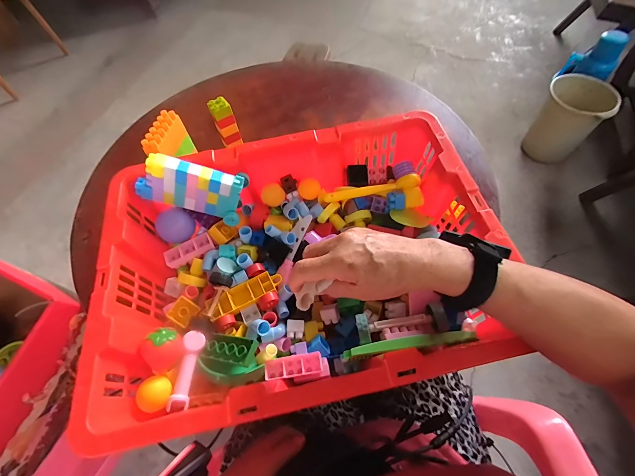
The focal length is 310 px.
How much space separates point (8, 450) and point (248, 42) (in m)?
1.90

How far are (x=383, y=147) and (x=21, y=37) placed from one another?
2.56m

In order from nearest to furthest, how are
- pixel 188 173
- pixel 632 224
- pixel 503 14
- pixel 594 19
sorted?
pixel 188 173
pixel 632 224
pixel 594 19
pixel 503 14

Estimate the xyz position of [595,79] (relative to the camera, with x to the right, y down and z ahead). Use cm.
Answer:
(94.9, -54.1, 105.4)

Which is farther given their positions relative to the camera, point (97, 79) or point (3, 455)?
point (97, 79)

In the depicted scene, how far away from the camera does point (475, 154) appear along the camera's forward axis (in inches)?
24.08

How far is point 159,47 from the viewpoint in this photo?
5.928 feet

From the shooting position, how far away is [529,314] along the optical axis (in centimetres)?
25.9

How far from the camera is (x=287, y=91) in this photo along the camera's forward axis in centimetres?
76.2

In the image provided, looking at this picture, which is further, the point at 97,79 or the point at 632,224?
the point at 97,79

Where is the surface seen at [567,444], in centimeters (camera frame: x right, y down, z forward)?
(29.1, 24.0, 35.7)

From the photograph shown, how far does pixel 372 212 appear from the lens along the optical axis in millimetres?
501

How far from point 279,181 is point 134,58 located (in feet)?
6.11

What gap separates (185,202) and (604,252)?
1177mm

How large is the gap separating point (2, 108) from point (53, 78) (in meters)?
0.29

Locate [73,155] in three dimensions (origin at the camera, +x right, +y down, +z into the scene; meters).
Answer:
(-1.104, -0.374, 1.413)

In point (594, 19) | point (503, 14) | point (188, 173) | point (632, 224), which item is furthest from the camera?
point (503, 14)

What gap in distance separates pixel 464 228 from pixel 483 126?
1084mm

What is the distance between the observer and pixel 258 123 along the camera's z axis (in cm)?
70.6

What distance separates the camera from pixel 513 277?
267 mm

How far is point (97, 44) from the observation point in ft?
5.84

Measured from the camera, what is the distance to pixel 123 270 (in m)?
0.39

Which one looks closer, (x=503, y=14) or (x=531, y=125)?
(x=531, y=125)
